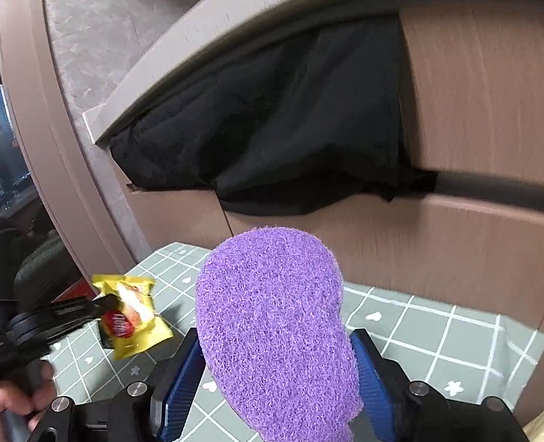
**how far away is point x=231, y=357 from the camera in this shot
In mm, please. No need to be exact. Don't use digits.**
Ninety-seven millimetres.

**what is distance of point x=288, y=364 to the camera
In mm, please. No need to be exact. Don't use digits.**
Ninety-seven millimetres.

**How much distance separates the camera from point x=291, y=133, in mm? No need to be exact. Don't use digits.**
Two hundred thirty-five millimetres.

**Please tell me the depth of point x=268, y=210 as seen from the camera. In mm, please. No need to be exact. Don't use digits.**
Three hundred thirty-six millimetres.

**So is point x=203, y=119 further from the camera than 400 millimetres, would you say? Write 1 for yes and 0 for no.**
0

**Give me the range from the camera to point x=200, y=226. In mm, please. No need to be exact. Don't use digits.**
Five hundred six millimetres.

**At what distance from the camera does point x=160, y=409 appear, in mm? No need to be exact. Don't use digits.**
Sixty-two millimetres.

